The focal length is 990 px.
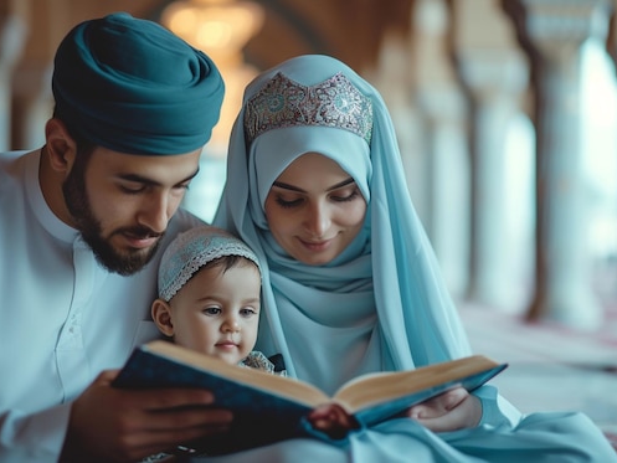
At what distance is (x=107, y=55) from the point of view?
223cm

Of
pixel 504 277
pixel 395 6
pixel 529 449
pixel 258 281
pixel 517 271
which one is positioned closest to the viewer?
pixel 529 449

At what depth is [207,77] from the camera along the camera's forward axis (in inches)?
91.0

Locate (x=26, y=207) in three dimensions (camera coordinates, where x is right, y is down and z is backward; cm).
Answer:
(-68, -6, -238)

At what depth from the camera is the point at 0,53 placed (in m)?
11.9

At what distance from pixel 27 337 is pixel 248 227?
66 centimetres

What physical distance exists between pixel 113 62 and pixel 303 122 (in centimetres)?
58

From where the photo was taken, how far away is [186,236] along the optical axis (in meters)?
2.44

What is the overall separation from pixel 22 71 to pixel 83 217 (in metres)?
13.2

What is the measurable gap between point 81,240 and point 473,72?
983 cm

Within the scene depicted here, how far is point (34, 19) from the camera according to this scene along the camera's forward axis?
14.6m

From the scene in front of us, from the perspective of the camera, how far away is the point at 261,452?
1938mm

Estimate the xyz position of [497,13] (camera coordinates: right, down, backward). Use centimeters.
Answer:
(214, -247, -1122)

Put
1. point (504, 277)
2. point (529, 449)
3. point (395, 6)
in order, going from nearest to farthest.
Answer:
1. point (529, 449)
2. point (504, 277)
3. point (395, 6)

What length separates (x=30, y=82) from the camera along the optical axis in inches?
581

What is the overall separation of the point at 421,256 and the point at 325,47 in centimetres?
1721

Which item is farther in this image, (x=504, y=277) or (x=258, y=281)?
(x=504, y=277)

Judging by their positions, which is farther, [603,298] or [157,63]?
[603,298]

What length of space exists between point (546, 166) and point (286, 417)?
800cm

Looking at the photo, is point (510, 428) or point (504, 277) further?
point (504, 277)

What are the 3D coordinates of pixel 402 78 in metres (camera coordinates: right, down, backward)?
(1.51, -2.44, -15.82)

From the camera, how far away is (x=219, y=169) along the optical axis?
107 feet

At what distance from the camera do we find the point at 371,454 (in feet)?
6.28
